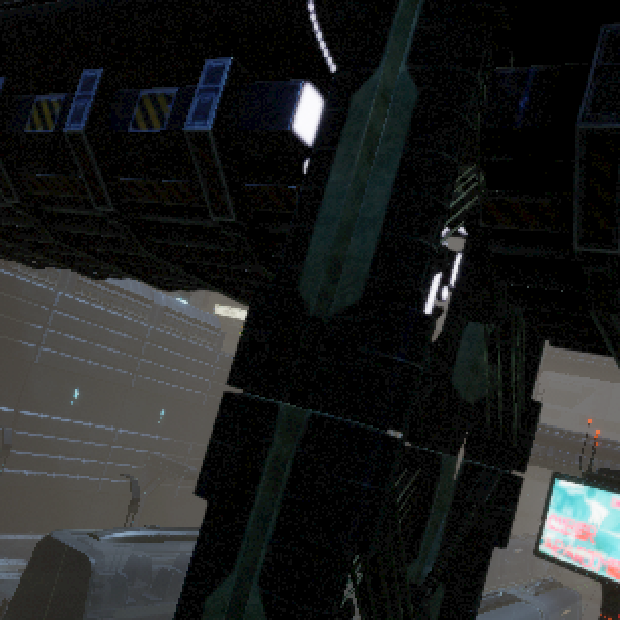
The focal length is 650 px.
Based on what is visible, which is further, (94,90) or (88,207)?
(88,207)

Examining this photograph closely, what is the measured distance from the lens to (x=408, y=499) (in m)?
5.57

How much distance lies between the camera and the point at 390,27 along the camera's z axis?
3.99 m

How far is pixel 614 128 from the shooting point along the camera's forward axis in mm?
2983

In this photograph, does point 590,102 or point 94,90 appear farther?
point 94,90

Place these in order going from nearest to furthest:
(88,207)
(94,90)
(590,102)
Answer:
(590,102) < (94,90) < (88,207)

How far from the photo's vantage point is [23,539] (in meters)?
31.2

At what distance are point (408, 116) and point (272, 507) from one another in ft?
7.63

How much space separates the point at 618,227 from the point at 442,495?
10.7 feet

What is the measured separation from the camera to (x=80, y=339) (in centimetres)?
3367

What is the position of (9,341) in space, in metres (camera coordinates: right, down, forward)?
(-13.65, 1.60, 30.62)

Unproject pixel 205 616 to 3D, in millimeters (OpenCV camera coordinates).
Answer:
(-563, 1685, 3437)

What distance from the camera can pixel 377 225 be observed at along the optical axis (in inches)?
142

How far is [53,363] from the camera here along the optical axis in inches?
1281

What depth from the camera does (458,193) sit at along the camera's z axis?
5.68 meters

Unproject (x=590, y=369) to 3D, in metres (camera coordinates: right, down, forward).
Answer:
(24.58, 5.35, 54.78)

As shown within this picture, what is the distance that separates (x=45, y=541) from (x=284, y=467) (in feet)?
45.9

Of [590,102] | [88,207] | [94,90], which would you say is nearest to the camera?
[590,102]

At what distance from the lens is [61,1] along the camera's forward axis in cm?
570

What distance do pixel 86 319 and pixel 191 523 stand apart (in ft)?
53.2

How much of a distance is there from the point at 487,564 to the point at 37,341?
98.8 feet

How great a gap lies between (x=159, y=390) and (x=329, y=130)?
35.8m

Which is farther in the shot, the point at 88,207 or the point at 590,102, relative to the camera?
the point at 88,207
